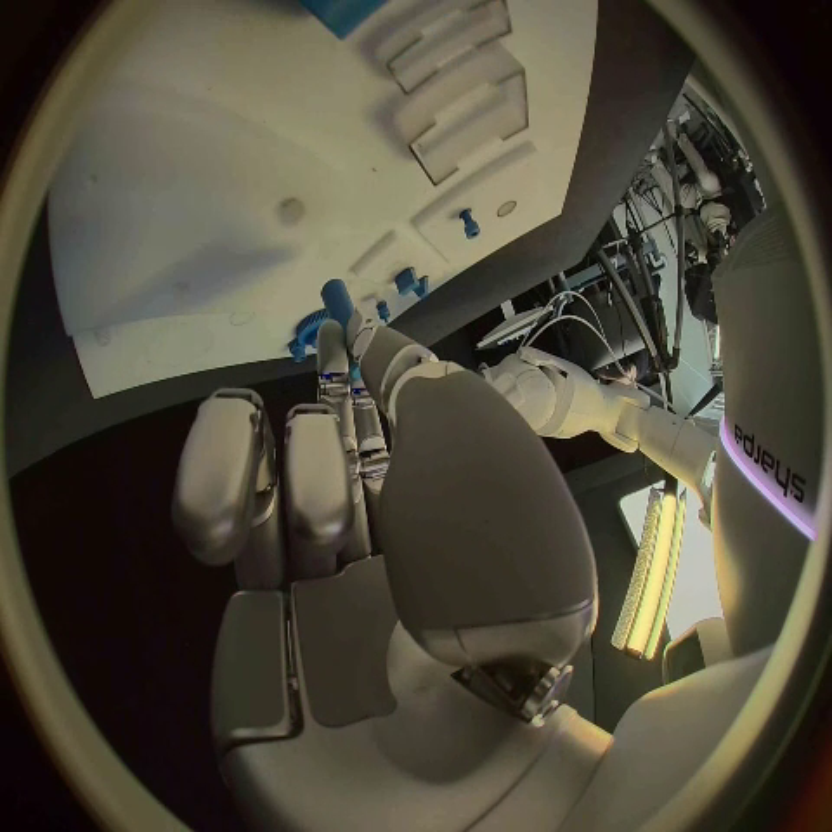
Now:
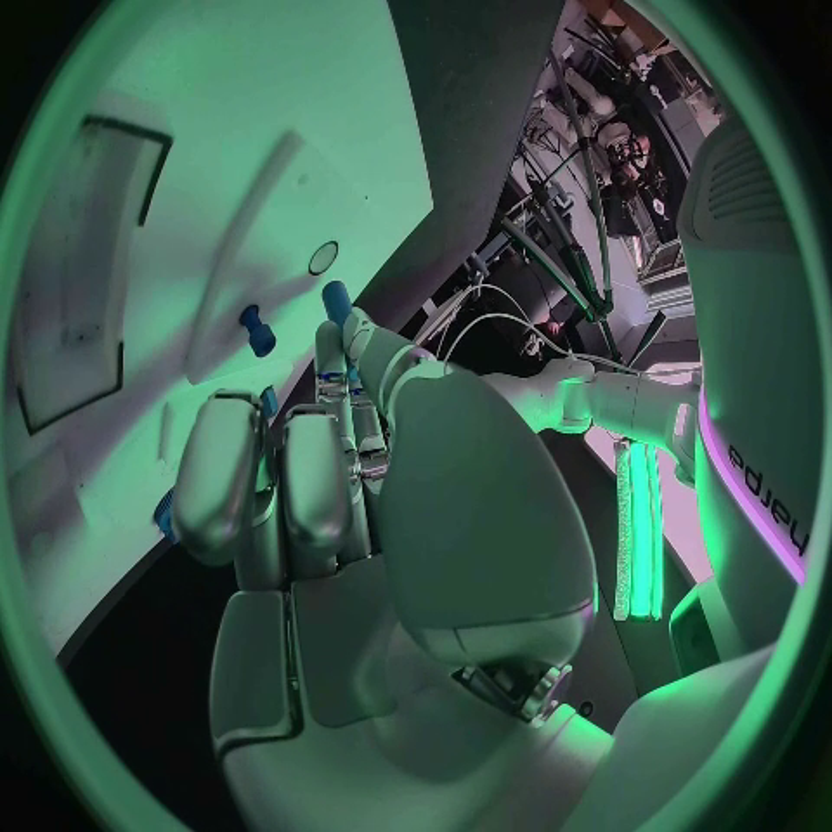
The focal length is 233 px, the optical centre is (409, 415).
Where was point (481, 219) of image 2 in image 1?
[582, 242]
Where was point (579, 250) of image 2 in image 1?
[658, 302]
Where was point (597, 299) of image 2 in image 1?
[665, 351]
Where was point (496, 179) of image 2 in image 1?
[604, 210]
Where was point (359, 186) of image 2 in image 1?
[535, 180]
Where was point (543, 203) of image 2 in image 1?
[636, 250]
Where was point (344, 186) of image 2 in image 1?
[530, 177]
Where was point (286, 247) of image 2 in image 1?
[497, 191]
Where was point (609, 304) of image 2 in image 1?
[675, 360]
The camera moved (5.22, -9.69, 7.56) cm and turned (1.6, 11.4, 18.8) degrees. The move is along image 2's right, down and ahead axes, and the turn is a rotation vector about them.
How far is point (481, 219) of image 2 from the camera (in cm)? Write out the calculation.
In image 1: (582, 242)
Lens distortion: too large to triangulate
Depth ≈ 35.3 cm
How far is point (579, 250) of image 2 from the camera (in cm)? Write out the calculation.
In image 1: (658, 302)
Lens distortion: too large to triangulate
Depth ≈ 45.0 cm
